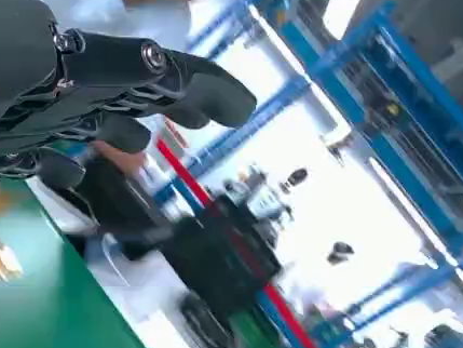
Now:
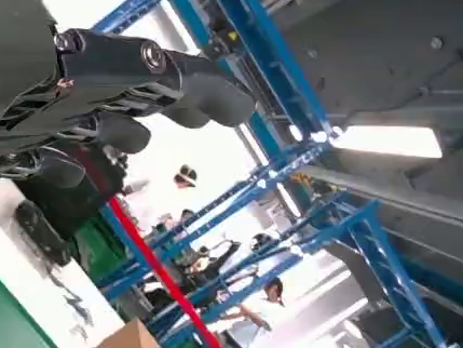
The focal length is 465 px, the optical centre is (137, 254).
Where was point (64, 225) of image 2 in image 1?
[219, 312]
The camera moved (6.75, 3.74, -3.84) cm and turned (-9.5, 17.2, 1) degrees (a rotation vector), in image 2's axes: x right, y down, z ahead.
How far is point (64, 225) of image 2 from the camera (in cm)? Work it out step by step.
In image 1: (219, 312)
Lens distortion: small
With the camera's turn undone = (219, 312) rotated by (9.5, -17.2, -1) degrees = (78, 234)
Parallax in x = 78 - 64 = 14 px
Pixels from centre = 78 - 137 = -59 px
Depth = (focal length * move right - pixels from centre * move ahead) / parallax = (465 * 6.75 - (-59) * (-3.84)) / 14 = (3138.75 - 226.56) / 14 = 2912.19 / 14 = 208.0 cm
